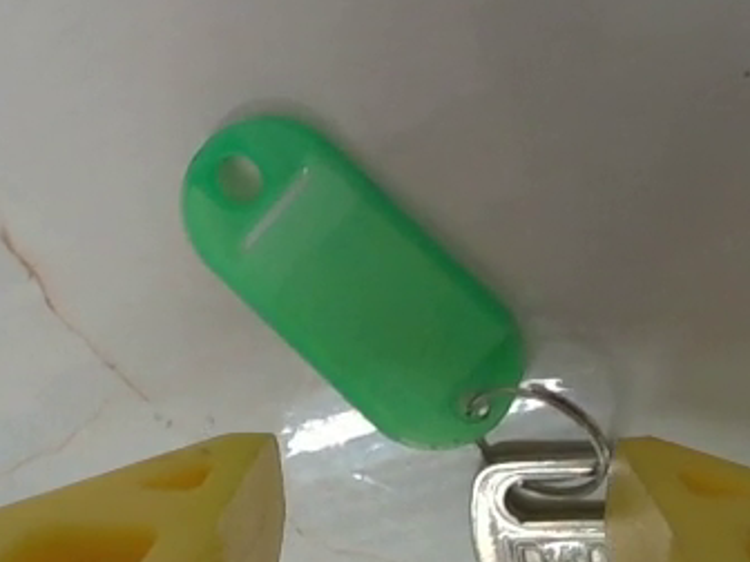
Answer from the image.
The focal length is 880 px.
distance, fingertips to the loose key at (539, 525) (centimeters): 2
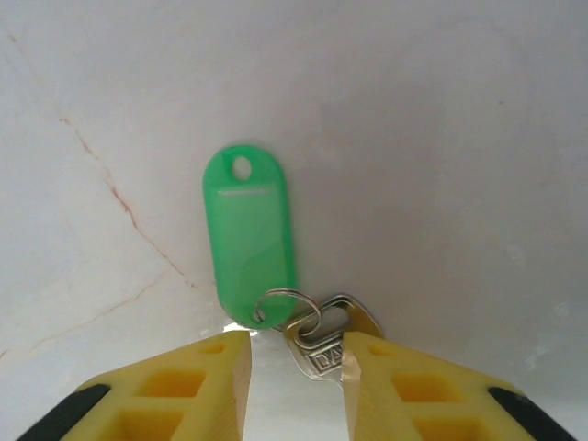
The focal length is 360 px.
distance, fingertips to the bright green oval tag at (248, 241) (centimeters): 3
